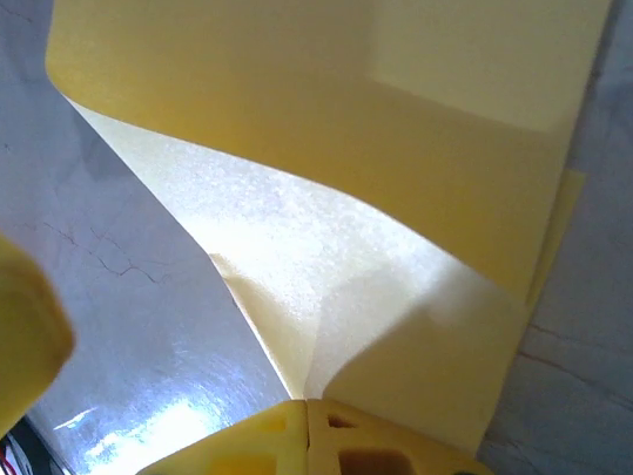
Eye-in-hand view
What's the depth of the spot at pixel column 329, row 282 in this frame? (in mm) roughly 79 mm
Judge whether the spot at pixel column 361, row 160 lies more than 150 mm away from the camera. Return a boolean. false
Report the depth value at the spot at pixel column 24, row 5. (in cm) roughly 13.2 cm
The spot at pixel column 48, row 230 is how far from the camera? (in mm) roughly 167 mm
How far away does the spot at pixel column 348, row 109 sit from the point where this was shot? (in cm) roughly 6.9 cm
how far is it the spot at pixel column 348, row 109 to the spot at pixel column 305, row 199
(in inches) roughly 0.7 in
